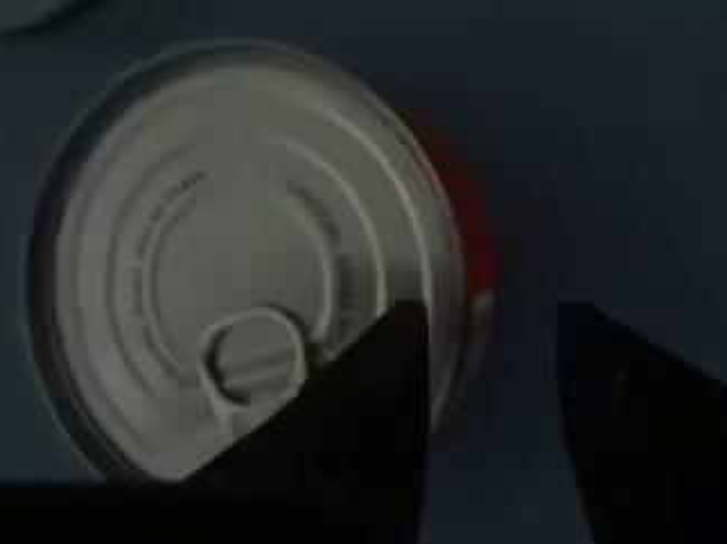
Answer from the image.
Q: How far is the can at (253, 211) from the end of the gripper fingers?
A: Around 46mm to the can at (253, 211).
